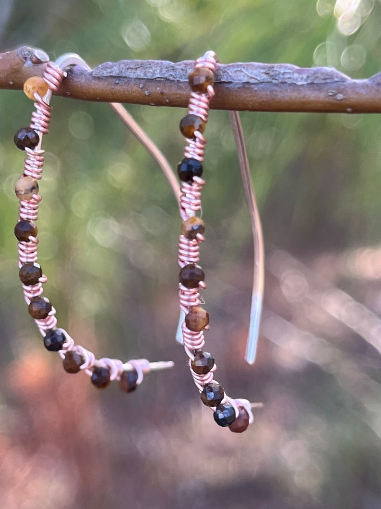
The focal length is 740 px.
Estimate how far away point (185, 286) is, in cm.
8.0
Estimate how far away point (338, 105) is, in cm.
7.4
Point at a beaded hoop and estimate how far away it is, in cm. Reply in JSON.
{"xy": [29, 248], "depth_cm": 8.6}
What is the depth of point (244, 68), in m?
0.076
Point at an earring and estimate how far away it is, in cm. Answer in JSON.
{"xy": [192, 255], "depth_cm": 7.9}
